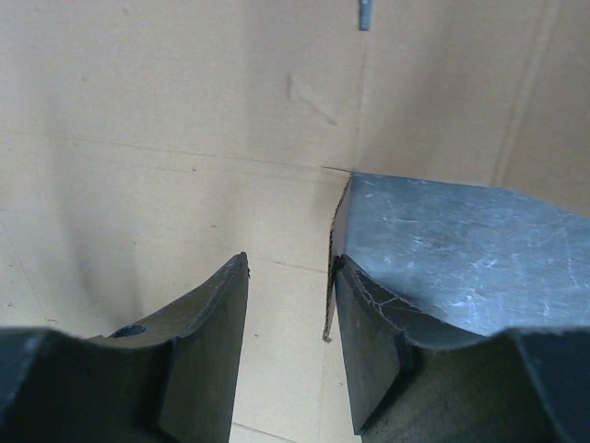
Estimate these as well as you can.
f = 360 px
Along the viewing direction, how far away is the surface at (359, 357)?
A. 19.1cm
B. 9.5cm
B.
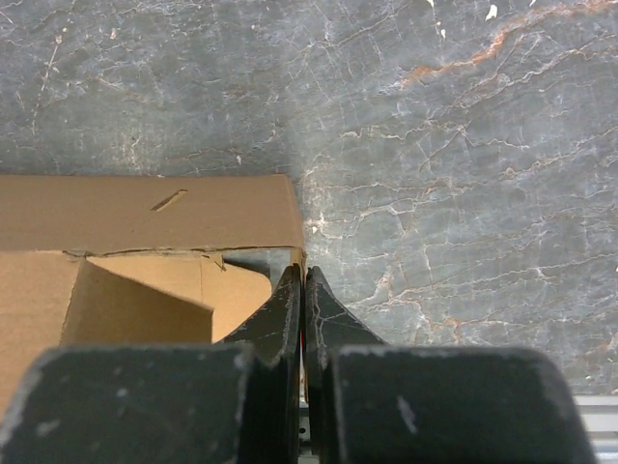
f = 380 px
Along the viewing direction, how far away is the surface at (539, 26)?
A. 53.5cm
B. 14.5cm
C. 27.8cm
C.
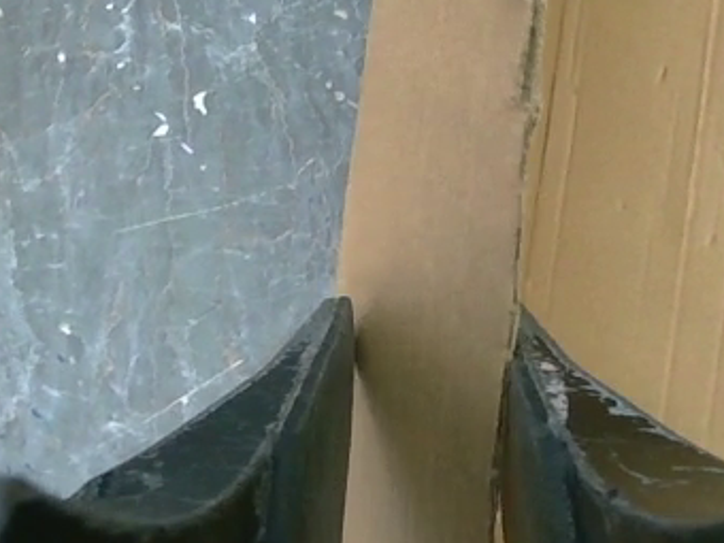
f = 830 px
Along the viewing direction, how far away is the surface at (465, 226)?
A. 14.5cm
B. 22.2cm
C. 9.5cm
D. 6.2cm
A.
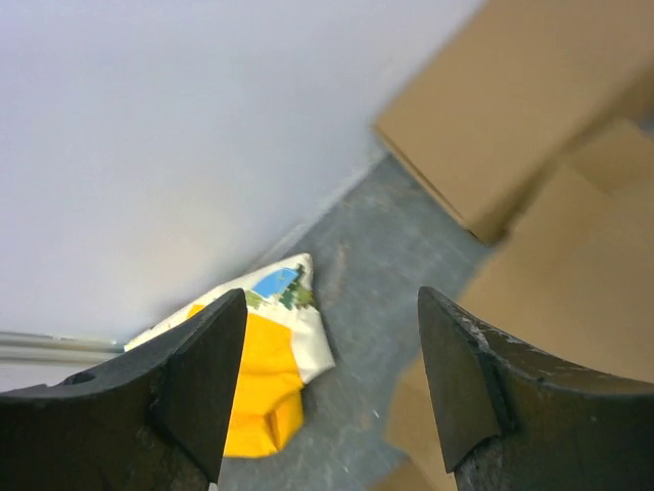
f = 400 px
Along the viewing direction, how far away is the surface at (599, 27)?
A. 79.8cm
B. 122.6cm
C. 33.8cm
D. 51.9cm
C.
